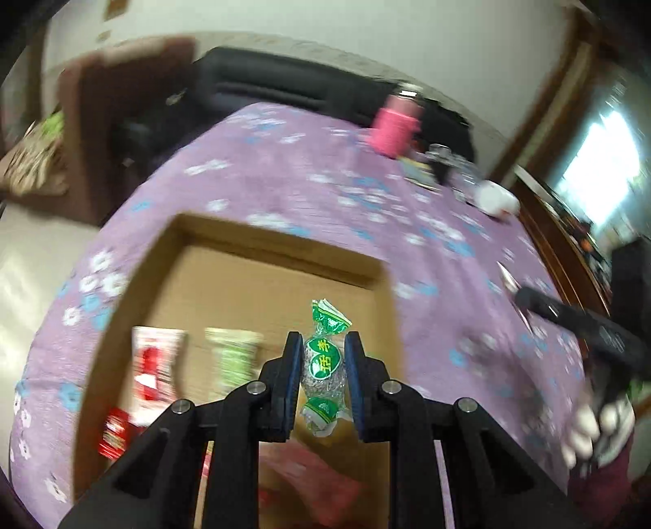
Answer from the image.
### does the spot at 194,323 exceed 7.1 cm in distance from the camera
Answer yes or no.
Yes

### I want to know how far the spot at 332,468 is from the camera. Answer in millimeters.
135 mm

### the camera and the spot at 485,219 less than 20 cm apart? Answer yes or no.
No

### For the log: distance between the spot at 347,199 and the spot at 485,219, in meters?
0.396 m

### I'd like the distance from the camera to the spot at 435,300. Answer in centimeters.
27.4 cm

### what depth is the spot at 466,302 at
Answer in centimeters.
29.1 cm

